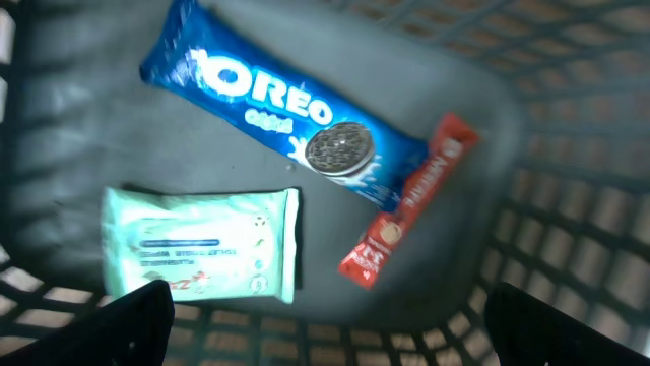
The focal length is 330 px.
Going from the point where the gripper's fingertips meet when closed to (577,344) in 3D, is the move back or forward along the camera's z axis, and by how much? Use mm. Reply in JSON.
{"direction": "back", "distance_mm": 33}

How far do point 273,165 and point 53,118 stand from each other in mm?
147

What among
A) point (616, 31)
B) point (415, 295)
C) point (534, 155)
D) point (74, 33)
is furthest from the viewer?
point (415, 295)

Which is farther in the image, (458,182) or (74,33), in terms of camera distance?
(458,182)

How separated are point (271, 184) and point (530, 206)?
8.00 inches

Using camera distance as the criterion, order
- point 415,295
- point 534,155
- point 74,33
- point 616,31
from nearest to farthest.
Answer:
point 616,31
point 74,33
point 534,155
point 415,295

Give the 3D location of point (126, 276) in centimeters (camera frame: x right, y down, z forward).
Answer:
(-13.2, 6.1, 21.5)

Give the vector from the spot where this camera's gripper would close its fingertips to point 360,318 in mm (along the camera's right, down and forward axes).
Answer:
(28, 80, 182)

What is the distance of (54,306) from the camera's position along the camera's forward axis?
20.4 cm

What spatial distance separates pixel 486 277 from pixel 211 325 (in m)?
0.223

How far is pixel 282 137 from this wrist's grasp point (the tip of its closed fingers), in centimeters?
14.7

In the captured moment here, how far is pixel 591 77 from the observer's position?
206mm

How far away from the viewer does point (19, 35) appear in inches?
7.57

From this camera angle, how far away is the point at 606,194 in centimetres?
20.9

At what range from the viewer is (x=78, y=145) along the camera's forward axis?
0.727 feet

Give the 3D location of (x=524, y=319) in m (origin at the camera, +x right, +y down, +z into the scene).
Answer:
(0.047, 0.032, 0.078)

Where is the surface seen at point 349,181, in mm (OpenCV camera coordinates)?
(16, -1, 240)

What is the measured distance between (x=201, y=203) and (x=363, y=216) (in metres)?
0.122

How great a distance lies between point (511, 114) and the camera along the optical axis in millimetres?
272

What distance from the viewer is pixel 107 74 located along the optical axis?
21.6 cm

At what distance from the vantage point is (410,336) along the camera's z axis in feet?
0.924

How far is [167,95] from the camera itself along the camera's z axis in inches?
8.87

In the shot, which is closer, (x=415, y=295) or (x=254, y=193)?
(x=254, y=193)

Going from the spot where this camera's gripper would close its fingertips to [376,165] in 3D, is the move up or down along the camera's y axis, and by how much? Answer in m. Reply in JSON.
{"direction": "up", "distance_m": 0.047}

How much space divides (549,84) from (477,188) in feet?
0.307

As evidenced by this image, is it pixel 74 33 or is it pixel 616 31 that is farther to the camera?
pixel 74 33

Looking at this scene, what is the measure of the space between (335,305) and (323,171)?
11.6 centimetres
